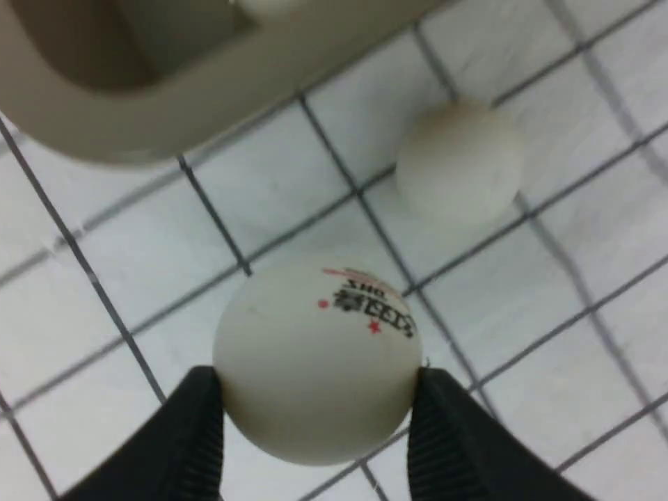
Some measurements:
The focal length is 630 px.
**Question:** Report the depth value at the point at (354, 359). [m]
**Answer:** 0.108

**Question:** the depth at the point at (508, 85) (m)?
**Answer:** 0.205

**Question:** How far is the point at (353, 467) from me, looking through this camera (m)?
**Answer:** 0.197

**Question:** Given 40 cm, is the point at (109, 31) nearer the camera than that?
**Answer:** Yes.

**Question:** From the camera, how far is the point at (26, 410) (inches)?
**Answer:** 7.6

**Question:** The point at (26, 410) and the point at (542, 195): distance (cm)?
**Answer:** 17.7

